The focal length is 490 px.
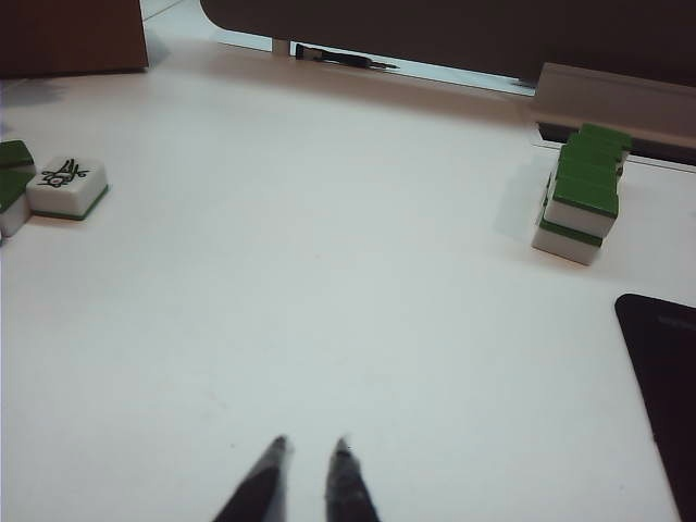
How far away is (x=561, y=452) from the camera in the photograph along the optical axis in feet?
0.772

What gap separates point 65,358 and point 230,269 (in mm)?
101

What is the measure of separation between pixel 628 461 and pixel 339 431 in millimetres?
138

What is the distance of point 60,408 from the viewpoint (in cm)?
22.0

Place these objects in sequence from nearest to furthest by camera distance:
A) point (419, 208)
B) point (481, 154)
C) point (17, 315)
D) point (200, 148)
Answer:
point (17, 315) < point (419, 208) < point (200, 148) < point (481, 154)

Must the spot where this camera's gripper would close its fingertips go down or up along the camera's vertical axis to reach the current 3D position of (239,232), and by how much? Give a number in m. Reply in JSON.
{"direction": "up", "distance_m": 0.059}

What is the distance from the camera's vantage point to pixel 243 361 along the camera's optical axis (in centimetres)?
25.3

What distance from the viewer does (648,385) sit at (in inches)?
10.72

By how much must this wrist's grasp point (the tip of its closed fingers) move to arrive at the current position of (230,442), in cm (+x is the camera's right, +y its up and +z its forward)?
(-4.7, -4.1, 12.3)

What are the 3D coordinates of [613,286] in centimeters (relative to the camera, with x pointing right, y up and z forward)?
(17.9, -1.7, 34.6)

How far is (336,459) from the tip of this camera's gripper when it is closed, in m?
0.132

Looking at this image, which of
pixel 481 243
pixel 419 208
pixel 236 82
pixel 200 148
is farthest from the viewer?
pixel 236 82

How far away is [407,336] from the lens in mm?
282

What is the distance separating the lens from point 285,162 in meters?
0.425

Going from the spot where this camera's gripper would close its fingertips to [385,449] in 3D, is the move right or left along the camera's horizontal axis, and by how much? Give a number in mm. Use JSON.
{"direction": "right", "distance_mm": 22}

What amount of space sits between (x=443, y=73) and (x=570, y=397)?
52.8 centimetres

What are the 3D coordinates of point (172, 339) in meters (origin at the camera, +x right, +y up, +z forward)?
(-0.097, -0.041, 0.259)

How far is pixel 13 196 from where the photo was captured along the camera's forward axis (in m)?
0.304

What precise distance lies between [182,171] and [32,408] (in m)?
0.221

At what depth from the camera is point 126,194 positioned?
0.357 m

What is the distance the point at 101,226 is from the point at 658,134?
24.07 inches

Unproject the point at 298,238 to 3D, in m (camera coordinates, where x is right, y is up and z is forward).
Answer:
(-0.041, 0.016, 0.342)

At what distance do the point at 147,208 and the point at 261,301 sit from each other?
0.408 ft

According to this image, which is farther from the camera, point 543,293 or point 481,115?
point 481,115

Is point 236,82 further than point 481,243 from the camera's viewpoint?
Yes

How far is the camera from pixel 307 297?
29.7 centimetres

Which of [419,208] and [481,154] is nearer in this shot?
[419,208]
